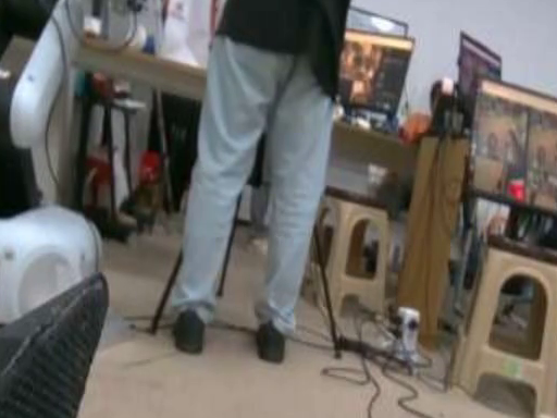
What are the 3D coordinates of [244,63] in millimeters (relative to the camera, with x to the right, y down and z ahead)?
(-96, -309, 1583)

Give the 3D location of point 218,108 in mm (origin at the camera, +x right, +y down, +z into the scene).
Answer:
(-175, -218, 1618)

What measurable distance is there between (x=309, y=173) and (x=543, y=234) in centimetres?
102.4

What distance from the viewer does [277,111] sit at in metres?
1.658

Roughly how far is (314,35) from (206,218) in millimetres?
506

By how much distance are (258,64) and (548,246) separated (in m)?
1.261

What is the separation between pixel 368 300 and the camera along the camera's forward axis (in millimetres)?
2406

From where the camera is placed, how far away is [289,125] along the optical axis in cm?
164.1

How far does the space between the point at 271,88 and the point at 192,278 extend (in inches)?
19.02

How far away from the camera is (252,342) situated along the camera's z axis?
5.702 feet

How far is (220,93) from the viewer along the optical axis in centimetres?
161.4

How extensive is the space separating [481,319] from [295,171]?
2.465ft

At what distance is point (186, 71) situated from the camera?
6.865 feet

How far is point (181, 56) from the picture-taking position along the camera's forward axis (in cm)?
216.8

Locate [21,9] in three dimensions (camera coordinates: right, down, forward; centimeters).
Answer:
(-74.3, -42.9, 162.2)

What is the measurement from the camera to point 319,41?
156.4 centimetres

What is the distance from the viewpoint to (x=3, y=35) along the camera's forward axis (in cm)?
160.6
